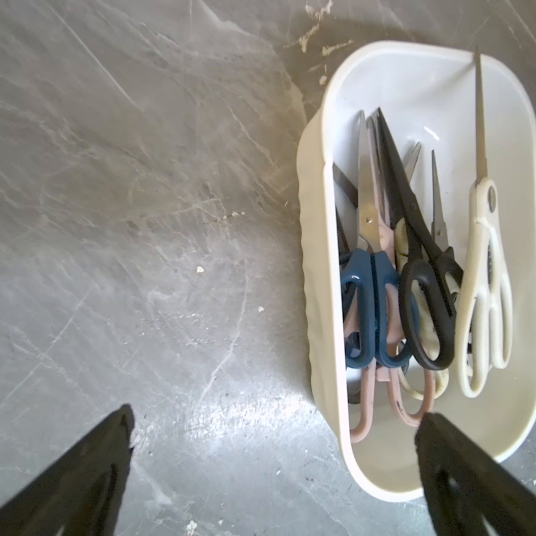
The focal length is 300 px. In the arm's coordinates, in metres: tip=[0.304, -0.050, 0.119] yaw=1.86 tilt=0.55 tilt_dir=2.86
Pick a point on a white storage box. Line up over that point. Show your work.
White storage box: at (412, 79)
Spot straight below the gripper: (218, 339)
Offset right in the image ≈ 0.115 m
Offset up in the image ≈ 0.155 m
Image right, in the arm's axes = (cos(yaw), sin(yaw)) = (cos(1.86), sin(1.86)) = (-0.285, 0.958)
Image up, in the arm's axes = (-sin(yaw), cos(yaw)) = (-0.958, -0.285)
Move = offset right × image right + offset up × image up = 0.115 × (-0.285, 0.958) + 0.155 × (-0.958, -0.285) = (-0.181, 0.066) m
Goal = tip + move = (0.304, -0.050) + (-0.181, 0.066) = (0.123, 0.016) m
Distance to move = √((-0.181)² + 0.066²) = 0.193 m
Lined up before moving (within 0.02 m)? 0.193 ≥ 0.02, so no
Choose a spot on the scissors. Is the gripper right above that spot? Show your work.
Scissors: at (484, 304)
Spot straight below the gripper: (218, 339)
Offset right in the image ≈ 0.159 m
Offset up in the image ≈ 0.022 m
Image right, in the arm's axes = (cos(yaw), sin(yaw)) = (cos(1.86), sin(1.86)) = (-0.285, 0.958)
Image up, in the arm's axes = (-sin(yaw), cos(yaw)) = (-0.958, -0.285)
Move = offset right × image right + offset up × image up = 0.159 × (-0.285, 0.958) + 0.022 × (-0.958, -0.285) = (-0.066, 0.146) m
Goal = tip + move = (0.304, -0.050) + (-0.066, 0.146) = (0.238, 0.096) m
Distance to move = √((-0.066)² + 0.146²) = 0.160 m
Lined up (within 0.02 m)? 0.160 ≥ 0.02, so no
